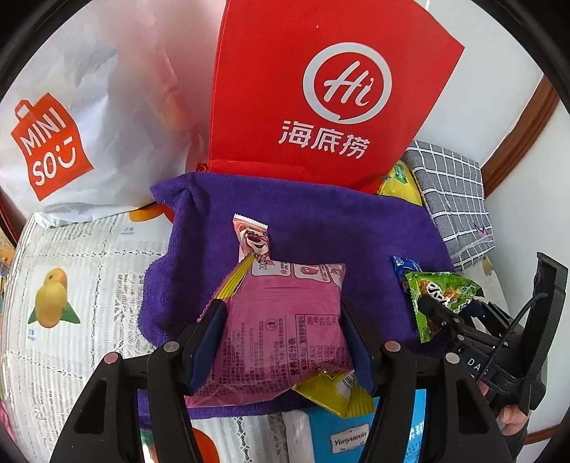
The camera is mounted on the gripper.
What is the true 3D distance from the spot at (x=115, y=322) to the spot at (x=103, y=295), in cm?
I get 2.9 centimeters.
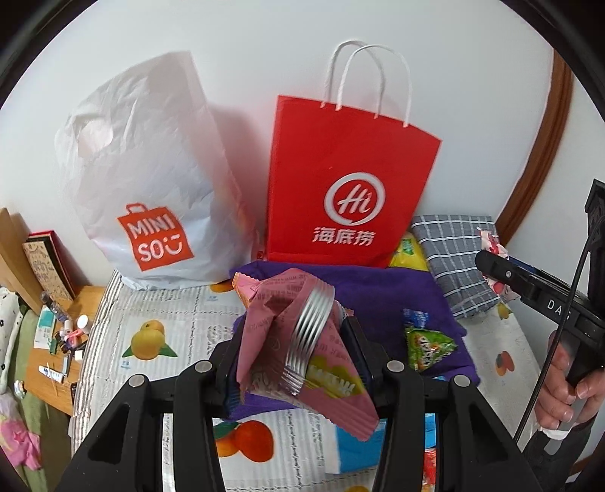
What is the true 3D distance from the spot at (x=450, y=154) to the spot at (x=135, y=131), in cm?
I get 52.1 centimeters.
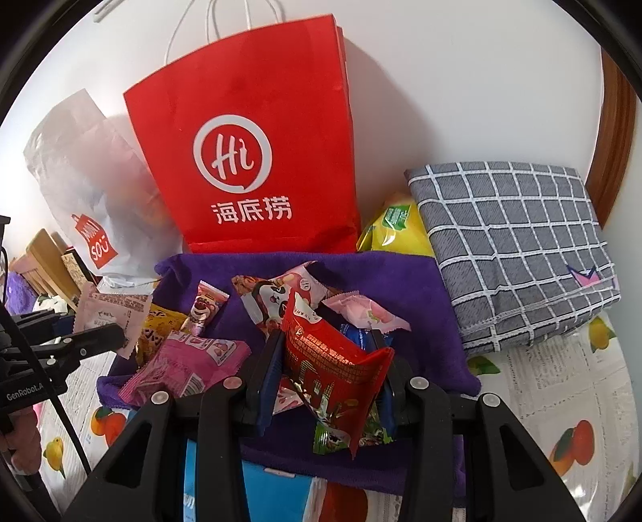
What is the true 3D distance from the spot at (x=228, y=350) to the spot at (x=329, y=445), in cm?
I get 11.7 centimeters.
